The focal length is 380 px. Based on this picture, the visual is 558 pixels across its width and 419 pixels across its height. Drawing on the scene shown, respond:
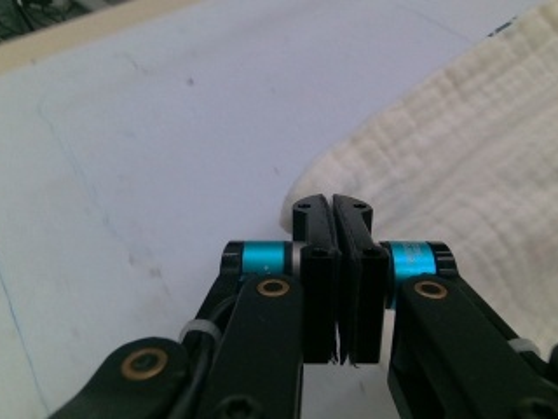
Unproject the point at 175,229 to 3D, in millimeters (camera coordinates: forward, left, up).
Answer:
(197, 53, -10)

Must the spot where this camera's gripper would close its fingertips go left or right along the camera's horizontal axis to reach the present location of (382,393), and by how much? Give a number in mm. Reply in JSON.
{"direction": "right", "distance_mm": 27}

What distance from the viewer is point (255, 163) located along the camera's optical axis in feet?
0.727

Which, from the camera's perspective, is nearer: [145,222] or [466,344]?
[466,344]

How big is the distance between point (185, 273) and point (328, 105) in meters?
0.143

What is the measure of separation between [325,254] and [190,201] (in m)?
0.139

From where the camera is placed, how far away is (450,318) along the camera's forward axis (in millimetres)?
63

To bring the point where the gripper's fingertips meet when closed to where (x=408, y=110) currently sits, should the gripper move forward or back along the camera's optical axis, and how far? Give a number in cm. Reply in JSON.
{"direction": "forward", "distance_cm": 4.3}

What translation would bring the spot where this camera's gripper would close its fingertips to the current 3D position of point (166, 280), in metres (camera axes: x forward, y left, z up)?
(0.068, 0.067, -0.027)

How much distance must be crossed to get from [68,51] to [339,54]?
0.207m

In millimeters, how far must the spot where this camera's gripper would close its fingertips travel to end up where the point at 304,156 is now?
118

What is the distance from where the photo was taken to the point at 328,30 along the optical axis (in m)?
0.299

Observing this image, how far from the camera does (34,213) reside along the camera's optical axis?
20.4 cm

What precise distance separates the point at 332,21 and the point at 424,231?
220 mm

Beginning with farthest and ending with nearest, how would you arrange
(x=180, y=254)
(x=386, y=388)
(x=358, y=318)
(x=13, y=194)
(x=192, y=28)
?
(x=192, y=28), (x=13, y=194), (x=180, y=254), (x=386, y=388), (x=358, y=318)

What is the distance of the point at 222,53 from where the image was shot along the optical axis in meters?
0.286

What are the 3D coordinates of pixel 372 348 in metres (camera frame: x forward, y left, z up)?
(0.081, -0.020, -0.030)

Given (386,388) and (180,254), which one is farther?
(180,254)

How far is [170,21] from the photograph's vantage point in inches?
12.30

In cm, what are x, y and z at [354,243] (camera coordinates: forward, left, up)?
(8.4, -1.7, -0.8)

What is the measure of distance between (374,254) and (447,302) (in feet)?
0.059

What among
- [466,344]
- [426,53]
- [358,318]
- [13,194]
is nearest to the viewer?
[466,344]

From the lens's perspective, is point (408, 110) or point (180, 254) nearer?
point (408, 110)

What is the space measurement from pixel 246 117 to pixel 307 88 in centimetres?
5.0

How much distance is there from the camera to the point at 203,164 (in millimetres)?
222

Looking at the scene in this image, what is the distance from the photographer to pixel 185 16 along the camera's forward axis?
1.039 ft

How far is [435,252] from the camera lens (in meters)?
0.082
